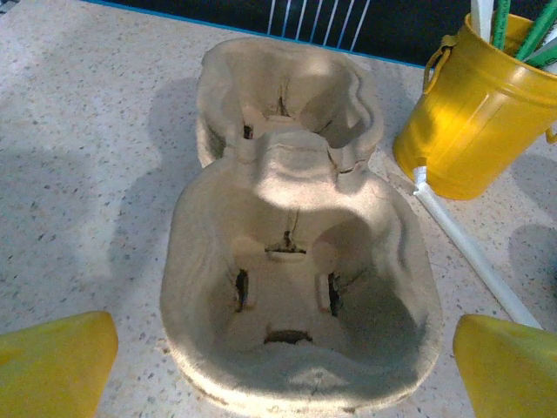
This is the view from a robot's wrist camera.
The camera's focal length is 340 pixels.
Sideways adjustment for the white stick @ <474, 257> (inches)? 6 inches right
Along the approach direction, how far must the gripper still advance to reach the moulded pulp cup carrier @ <296, 252> (inches)? ~3 inches
does the gripper's pointing line pass within 2 inches of the moulded pulp cup carrier @ <296, 252> yes
In gripper-forward terms, how far away is the white stick @ <474, 257> from the tips (inches)? ~5 inches
